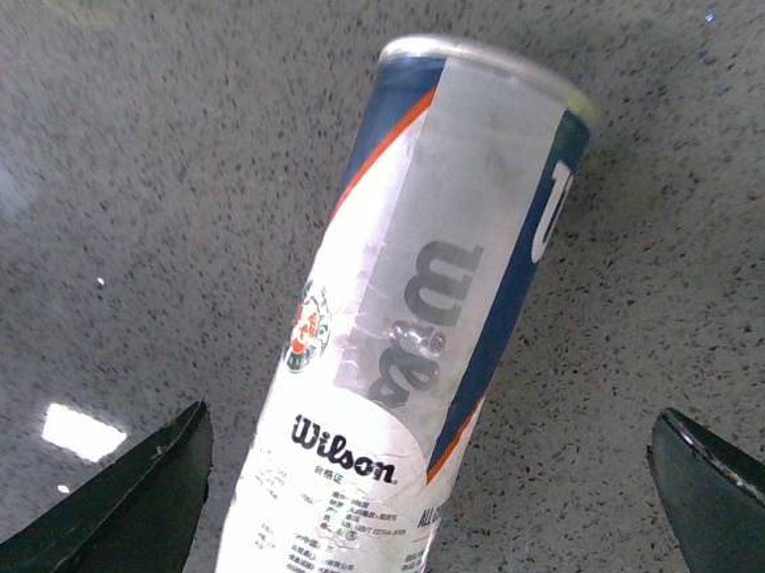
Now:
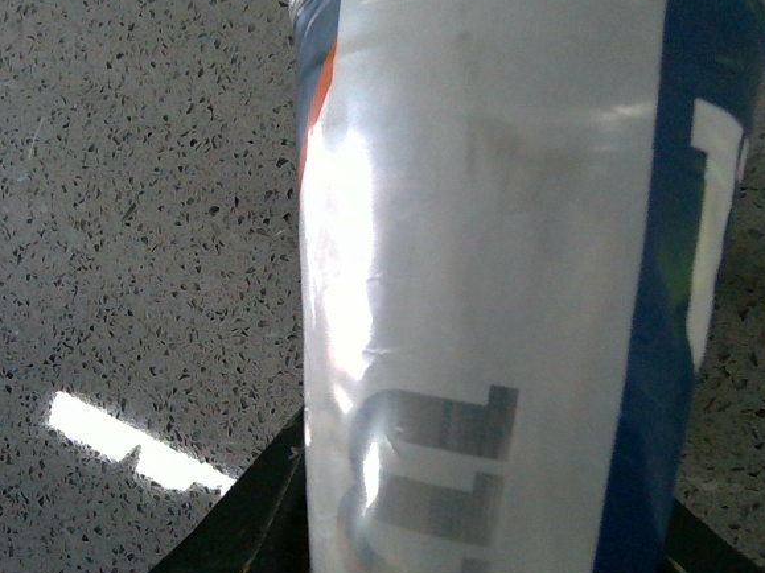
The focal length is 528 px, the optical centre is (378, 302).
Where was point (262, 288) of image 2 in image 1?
[270, 213]
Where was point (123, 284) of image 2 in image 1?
[179, 219]
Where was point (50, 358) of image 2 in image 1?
[129, 272]
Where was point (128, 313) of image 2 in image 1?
[183, 237]
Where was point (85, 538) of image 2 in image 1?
[157, 389]
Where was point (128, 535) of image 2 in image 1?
[187, 382]
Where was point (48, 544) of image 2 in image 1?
[131, 397]
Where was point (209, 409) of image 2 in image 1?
[239, 292]
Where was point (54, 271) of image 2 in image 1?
[130, 214]
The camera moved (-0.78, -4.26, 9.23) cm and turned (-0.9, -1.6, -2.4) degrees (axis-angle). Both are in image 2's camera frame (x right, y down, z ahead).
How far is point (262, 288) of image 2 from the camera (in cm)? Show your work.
In image 1: (270, 213)
Lens distortion: small
With the camera's turn undone = (270, 213) rotated by (0.9, 1.6, 2.4) degrees = (289, 201)
Shift in y = 201 - 288 = -87 px
Pixels from centre = 201 - 302 = -101 px
Depth = (focal length * move down - pixels from centre * move ahead) / shift = (528 * (-4.26) - (-101) * 9.23) / (-87) = (-2249.28 - (-932.23)) / (-87) = -1317.05 / (-87) = 15.1 cm
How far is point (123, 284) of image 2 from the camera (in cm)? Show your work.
In image 1: (179, 219)
Lens distortion: small
With the camera's turn undone = (179, 219) rotated by (0.9, 1.6, 2.4) degrees = (199, 203)
Shift in y = 203 - 284 = -81 px
Pixels from centre = 203 - 302 = -99 px
Depth = (focal length * move down - pixels from centre * move ahead) / shift = (528 * (-4.26) - (-99) * 9.23) / (-81) = (-2249.28 - (-913.77)) / (-81) = -1335.51 / (-81) = 16.5 cm
